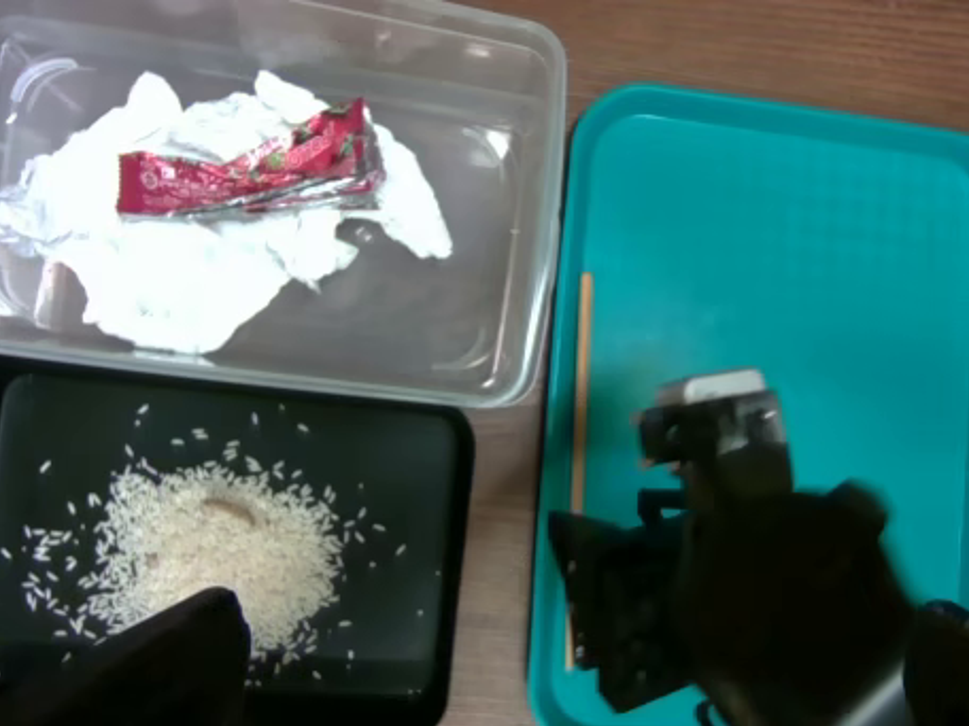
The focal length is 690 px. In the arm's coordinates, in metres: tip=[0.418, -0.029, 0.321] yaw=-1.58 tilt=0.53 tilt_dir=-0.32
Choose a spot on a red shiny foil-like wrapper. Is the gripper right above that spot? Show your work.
Red shiny foil-like wrapper: at (311, 168)
Going straight down, the gripper lands at: (483, 464)
Gap right in the image ~ -0.094 m
Gap up in the image ~ 0.158 m
Image right, in the arm's axes = (cos(yaw), sin(yaw)) = (cos(-1.58), sin(-1.58)) = (-0.009, -1.000)
Image up, in the arm's axes = (-sin(yaw), cos(yaw)) = (1.000, -0.009)
Move = gap right * image right + gap up * image up = -0.094 * (-0.009, -1.000) + 0.158 * (1.000, -0.009) = (0.159, 0.093) m
Target = tip + move = (0.418, -0.029) + (0.159, 0.093) = (0.577, 0.064) m
Distance to move = sqrt(0.159**2 + 0.093**2) = 0.184 m
Lined up (within 0.02 m)? 0.184 >= 0.02, so no
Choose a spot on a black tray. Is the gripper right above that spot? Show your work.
Black tray: at (22, 415)
Going straight down, the gripper lands at: (483, 464)
Gap right in the image ~ -0.252 m
Gap up in the image ~ 0.026 m
Image right, in the arm's axes = (cos(yaw), sin(yaw)) = (cos(-1.58), sin(-1.58)) = (-0.009, -1.000)
Image up, in the arm's axes = (-sin(yaw), cos(yaw)) = (1.000, -0.009)
Move = gap right * image right + gap up * image up = -0.252 * (-0.009, -1.000) + 0.026 * (1.000, -0.009) = (0.028, 0.252) m
Target = tip + move = (0.418, -0.029) + (0.028, 0.252) = (0.446, 0.223) m
Distance to move = sqrt(0.028**2 + 0.252**2) = 0.254 m
Lined up (within 0.02 m)? 0.254 >= 0.02, so no
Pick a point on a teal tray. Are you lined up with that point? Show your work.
Teal tray: at (787, 232)
Going straight down, the gripper lands at: (483, 464)
Gap right in the image ~ 0.195 m
Gap up in the image ~ 0.152 m
Image right, in the arm's axes = (cos(yaw), sin(yaw)) = (cos(-1.58), sin(-1.58)) = (-0.009, -1.000)
Image up, in the arm's axes = (-sin(yaw), cos(yaw)) = (1.000, -0.009)
Move = gap right * image right + gap up * image up = 0.195 * (-0.009, -1.000) + 0.152 * (1.000, -0.009) = (0.150, -0.196) m
Target = tip + move = (0.418, -0.029) + (0.150, -0.196) = (0.568, -0.225) m
Distance to move = sqrt(0.150**2 + (-0.196)**2) = 0.247 m
Lined up (within 0.02 m)? 0.247 >= 0.02, so no
